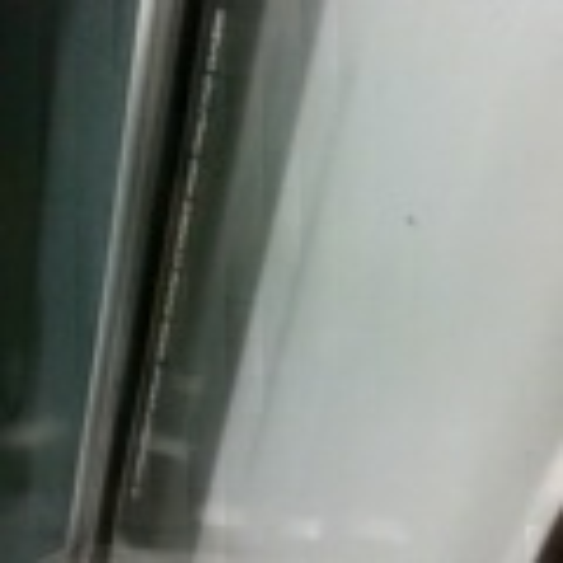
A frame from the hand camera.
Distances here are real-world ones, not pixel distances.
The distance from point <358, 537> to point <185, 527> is 7.6 cm.
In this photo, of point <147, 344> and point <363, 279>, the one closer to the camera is point <363, 279>.
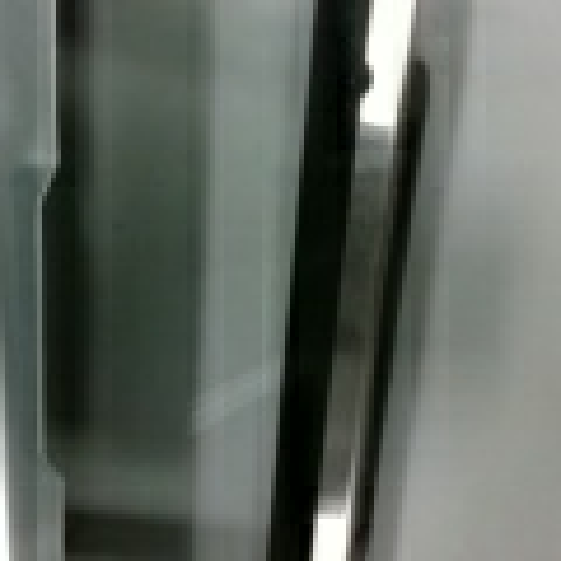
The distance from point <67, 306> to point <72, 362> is 2.5 cm.
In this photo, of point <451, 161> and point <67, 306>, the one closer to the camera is point <451, 161>.
